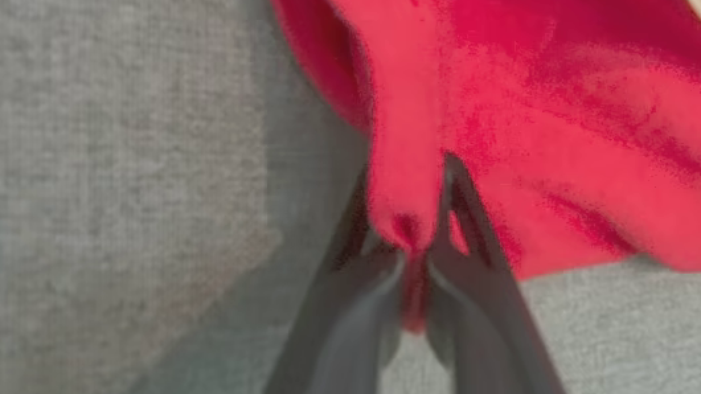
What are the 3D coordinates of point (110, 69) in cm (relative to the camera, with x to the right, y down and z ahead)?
(-3.1, -1.7, 8.4)

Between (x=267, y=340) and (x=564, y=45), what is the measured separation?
0.073 metres

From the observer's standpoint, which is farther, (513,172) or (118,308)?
(513,172)

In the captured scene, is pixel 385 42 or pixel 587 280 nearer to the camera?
pixel 385 42

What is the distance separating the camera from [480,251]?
0.284 ft

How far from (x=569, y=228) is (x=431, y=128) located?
0.142 feet

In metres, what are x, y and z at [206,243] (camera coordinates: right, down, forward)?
(-0.020, 0.006, 0.092)

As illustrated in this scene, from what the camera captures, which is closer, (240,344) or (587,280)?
(240,344)

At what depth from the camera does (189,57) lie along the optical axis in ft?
0.293

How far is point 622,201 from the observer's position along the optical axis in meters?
0.126

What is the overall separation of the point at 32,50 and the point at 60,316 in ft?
0.109

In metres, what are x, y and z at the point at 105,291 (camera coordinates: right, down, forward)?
(-0.031, 0.012, 0.086)

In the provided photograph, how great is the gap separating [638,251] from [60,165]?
4.46 inches

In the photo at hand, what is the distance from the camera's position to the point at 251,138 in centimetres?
9.4

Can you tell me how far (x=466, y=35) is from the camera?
109 mm

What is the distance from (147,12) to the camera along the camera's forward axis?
0.283 ft

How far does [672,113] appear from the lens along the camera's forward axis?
4.78 inches

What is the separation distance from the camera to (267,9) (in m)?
0.095

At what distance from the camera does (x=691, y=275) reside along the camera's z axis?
14.9 cm
